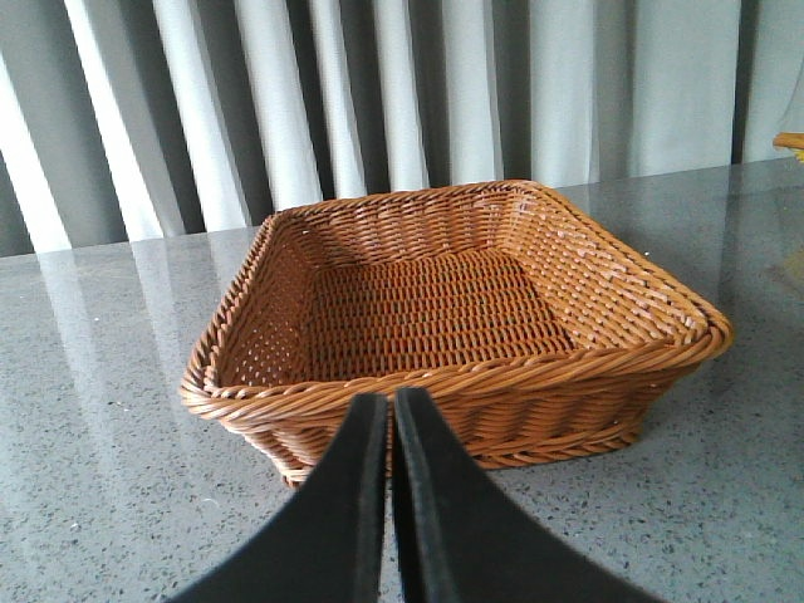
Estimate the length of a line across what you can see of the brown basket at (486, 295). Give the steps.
Real span ≈ 23.8 cm
Edges: (191, 357), (706, 302)
Apparent span = √((706 − 191)² + (357 − 302)²) = 518 px
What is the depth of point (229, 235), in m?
0.734
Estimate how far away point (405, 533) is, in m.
0.087
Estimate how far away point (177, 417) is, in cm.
36.8
